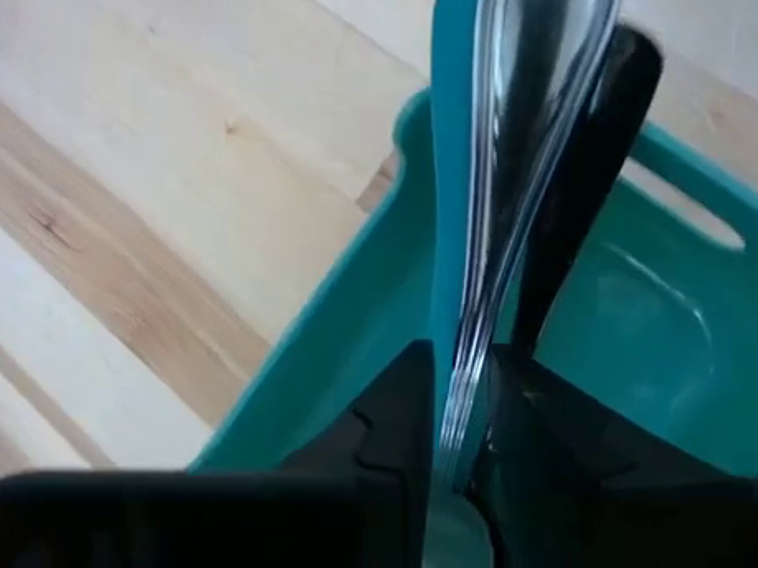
How far to go forward till I'm level with the teal bin at pixel (734, 344), in cm?
2.7
In this image, how far are the gripper's fingertips from the metal spoon at pixel (547, 14), in cm?
6.6
Does the end effector have to travel left to line up with the teal bin at pixel (734, 344)? Reply YES or NO.
NO.
